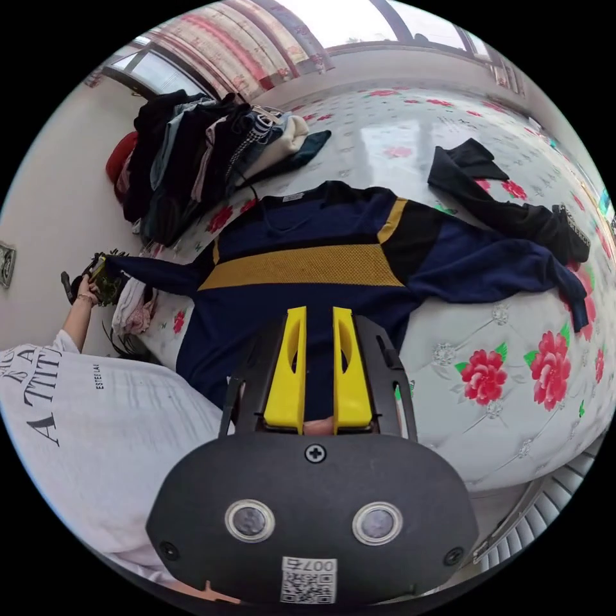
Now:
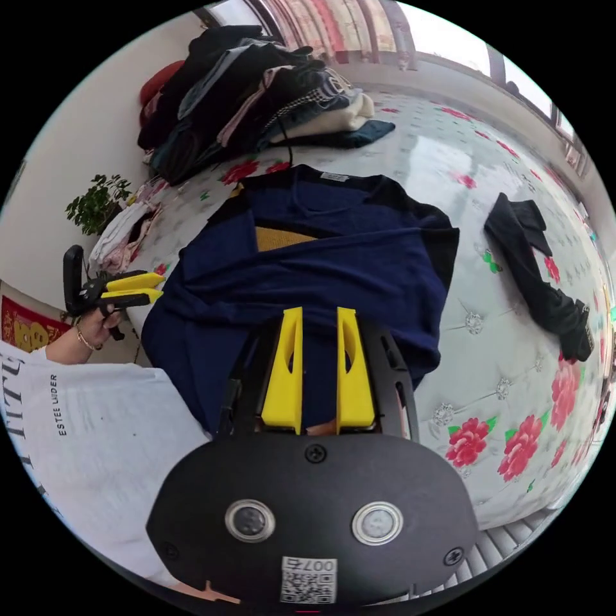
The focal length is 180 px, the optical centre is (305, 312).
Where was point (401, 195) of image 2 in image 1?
[347, 190]
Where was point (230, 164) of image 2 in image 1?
[210, 214]
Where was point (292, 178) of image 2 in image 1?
[262, 210]
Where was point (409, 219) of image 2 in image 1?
[359, 206]
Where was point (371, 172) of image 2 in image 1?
[320, 181]
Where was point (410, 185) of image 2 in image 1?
[355, 177]
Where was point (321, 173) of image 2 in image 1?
[282, 198]
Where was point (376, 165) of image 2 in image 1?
[323, 174]
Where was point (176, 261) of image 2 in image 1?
[191, 305]
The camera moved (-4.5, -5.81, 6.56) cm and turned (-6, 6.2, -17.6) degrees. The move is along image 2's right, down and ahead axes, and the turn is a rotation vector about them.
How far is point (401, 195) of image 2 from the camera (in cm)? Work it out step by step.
In image 1: (347, 190)
Lens distortion: too large to triangulate
Estimated depth ≈ 31.5 cm
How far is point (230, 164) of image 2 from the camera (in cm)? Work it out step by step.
In image 1: (210, 214)
Lens distortion: too large to triangulate
Estimated depth ≈ 58.0 cm
